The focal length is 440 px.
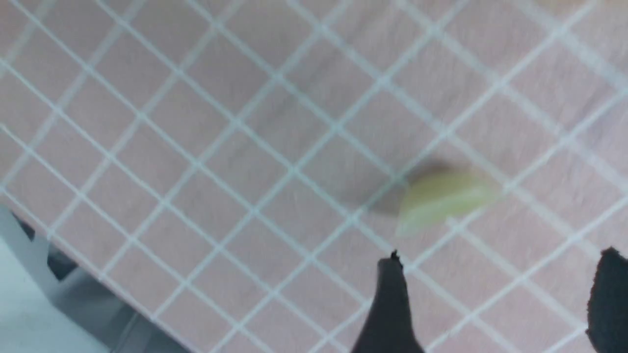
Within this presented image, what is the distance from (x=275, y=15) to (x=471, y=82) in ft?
0.40

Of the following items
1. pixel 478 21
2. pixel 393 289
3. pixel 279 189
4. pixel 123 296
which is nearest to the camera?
pixel 393 289

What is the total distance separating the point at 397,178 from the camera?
27.1 cm

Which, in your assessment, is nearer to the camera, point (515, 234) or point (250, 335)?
point (515, 234)

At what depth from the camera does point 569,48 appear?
24.0 cm

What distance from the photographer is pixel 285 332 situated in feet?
1.03

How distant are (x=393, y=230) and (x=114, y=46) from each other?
217 mm

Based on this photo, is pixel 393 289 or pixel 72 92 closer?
pixel 393 289

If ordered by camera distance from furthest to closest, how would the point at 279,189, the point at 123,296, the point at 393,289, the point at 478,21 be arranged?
the point at 123,296 → the point at 279,189 → the point at 478,21 → the point at 393,289

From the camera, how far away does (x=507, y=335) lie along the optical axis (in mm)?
281

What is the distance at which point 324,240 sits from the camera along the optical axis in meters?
0.29

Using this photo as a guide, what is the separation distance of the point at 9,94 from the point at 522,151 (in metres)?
0.35

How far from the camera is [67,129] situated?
0.31 meters

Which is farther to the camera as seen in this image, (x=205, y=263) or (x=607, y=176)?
(x=205, y=263)

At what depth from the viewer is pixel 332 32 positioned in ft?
0.86

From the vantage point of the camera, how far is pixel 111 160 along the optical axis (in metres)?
0.31

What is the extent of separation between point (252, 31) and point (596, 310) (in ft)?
0.76

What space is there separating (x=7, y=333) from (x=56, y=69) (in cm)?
33.7

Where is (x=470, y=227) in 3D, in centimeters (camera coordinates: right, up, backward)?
(8.9, -2.6, -27.0)

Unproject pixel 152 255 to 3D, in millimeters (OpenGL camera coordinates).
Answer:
(-123, -51, -320)

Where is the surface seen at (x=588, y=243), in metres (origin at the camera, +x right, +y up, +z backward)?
(0.153, -0.034, -0.259)

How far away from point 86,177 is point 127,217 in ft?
0.13

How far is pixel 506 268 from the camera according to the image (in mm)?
271
